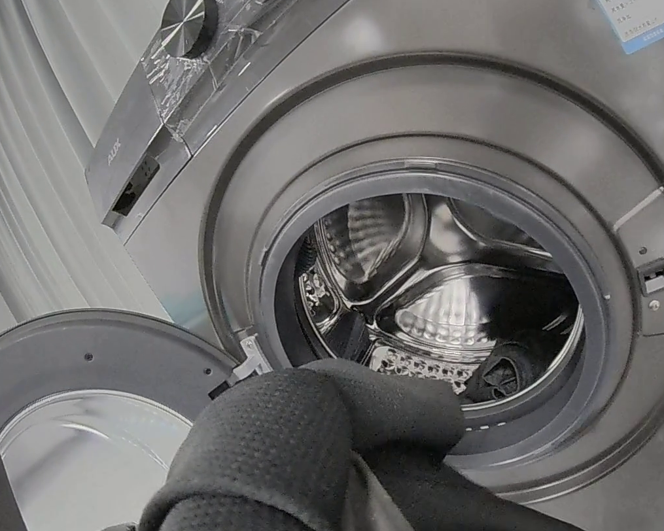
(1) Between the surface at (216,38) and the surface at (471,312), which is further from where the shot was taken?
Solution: the surface at (471,312)
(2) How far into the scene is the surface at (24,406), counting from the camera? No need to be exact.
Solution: 25 centimetres
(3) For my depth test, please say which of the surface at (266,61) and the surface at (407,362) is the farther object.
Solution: the surface at (407,362)
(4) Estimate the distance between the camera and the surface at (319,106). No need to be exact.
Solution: 23 centimetres
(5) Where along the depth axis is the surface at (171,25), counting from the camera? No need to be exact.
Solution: 22 centimetres
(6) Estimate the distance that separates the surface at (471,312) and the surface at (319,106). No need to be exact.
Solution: 48 centimetres
